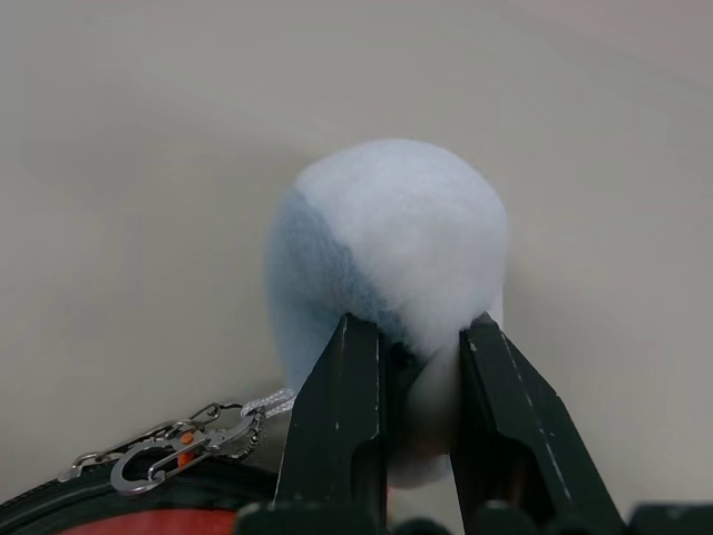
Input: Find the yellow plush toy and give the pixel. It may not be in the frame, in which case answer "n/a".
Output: n/a
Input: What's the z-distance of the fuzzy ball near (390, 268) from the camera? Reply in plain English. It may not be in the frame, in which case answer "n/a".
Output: The camera sees the fuzzy ball near (390, 268) at a depth of 73 millimetres.
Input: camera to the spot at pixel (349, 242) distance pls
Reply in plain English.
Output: The camera is separated from the spot at pixel (349, 242) by 75 millimetres.
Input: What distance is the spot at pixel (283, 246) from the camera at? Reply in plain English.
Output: The estimated depth of the spot at pixel (283, 246) from the camera is 90 millimetres.
